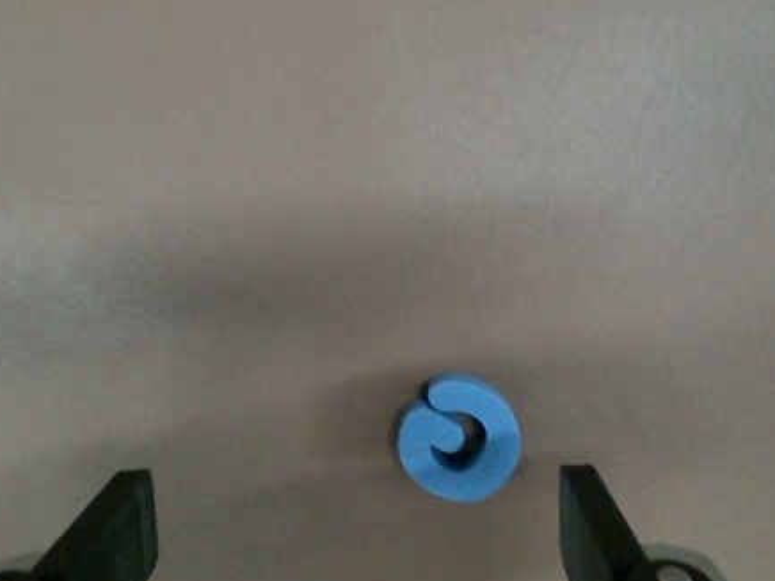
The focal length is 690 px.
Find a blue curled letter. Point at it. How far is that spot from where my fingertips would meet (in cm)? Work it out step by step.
Where the fingertips would meet: pixel (358, 477), depth: about 16.4 cm
Blue curled letter: pixel (448, 464), depth: about 18.7 cm
Ahead = object depth - fingertip depth = 18.7 - 16.4 = 2.3 cm
Right of the fingertips: about 2.3 cm
Down from the fingertips: about 0.5 cm
Straight-line distance = sqrt(ahead^2 + right^2 + down^2) = sqrt(2.3^2 + 2.3^2 + 0.5^2) = 3.3 cm
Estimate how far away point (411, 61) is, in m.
0.188
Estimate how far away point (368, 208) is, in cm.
19.0
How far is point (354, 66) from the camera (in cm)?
18.9
